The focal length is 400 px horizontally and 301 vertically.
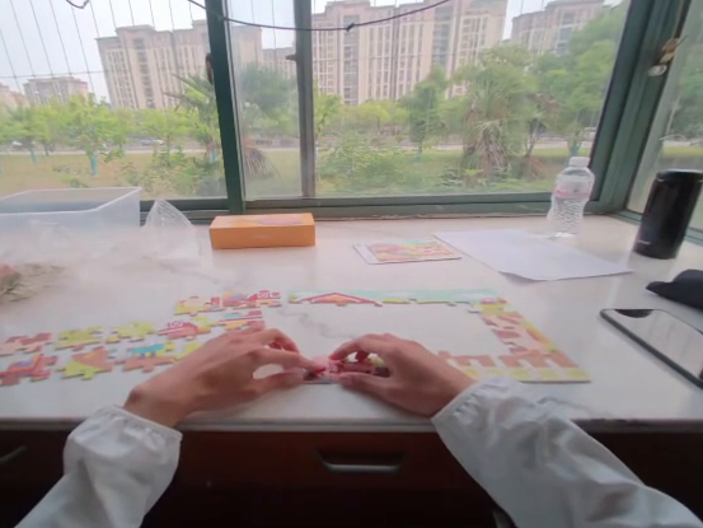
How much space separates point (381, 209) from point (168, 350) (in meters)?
0.786

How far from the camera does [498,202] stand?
3.794 feet

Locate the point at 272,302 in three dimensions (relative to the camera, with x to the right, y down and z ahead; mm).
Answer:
(-123, 75, 612)

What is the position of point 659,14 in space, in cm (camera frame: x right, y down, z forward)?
(65.6, -71.8, 90.3)

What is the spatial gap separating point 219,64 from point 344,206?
0.559 meters

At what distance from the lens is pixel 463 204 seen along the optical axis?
112.1 centimetres

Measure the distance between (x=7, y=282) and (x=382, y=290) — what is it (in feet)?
1.969

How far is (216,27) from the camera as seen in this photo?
28.92 inches

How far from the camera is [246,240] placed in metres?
0.845

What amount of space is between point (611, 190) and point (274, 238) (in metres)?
0.909

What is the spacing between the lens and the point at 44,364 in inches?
17.46

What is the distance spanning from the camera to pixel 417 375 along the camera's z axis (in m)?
0.405

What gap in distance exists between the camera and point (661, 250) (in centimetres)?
85.5

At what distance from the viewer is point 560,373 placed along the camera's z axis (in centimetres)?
49.2

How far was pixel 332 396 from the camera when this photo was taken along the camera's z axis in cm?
43.1

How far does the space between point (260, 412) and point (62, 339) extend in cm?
30.9

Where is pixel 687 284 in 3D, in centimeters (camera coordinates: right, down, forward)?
(46.6, 3.0, 67.4)
